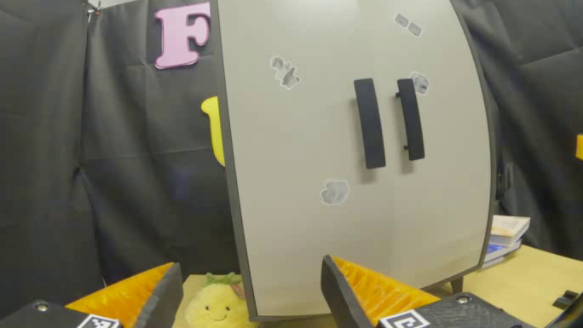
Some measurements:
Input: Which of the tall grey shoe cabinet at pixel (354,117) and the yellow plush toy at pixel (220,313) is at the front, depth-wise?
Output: the tall grey shoe cabinet
